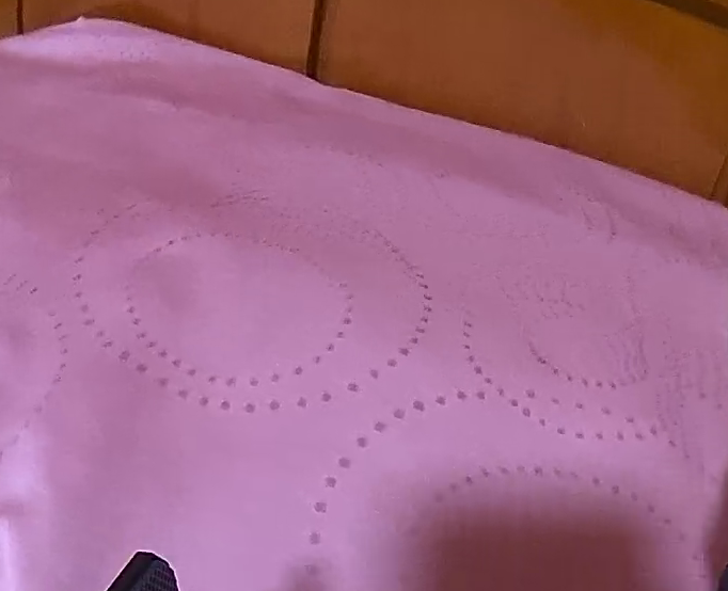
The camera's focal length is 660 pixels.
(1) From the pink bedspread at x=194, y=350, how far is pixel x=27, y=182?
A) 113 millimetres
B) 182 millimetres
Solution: B
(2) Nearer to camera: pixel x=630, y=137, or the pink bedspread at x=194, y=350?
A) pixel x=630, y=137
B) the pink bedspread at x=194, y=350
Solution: B
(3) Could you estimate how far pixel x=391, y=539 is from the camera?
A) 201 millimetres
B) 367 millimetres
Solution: A
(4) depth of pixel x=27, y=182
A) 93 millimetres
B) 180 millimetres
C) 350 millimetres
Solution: C
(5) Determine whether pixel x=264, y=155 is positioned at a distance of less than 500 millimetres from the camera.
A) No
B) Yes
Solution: B
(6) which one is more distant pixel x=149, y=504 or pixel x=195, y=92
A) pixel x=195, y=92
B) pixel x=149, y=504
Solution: A
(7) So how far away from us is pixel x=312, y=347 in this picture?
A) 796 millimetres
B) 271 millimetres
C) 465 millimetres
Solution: B
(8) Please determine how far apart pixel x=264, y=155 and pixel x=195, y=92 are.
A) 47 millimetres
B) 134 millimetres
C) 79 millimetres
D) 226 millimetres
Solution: B
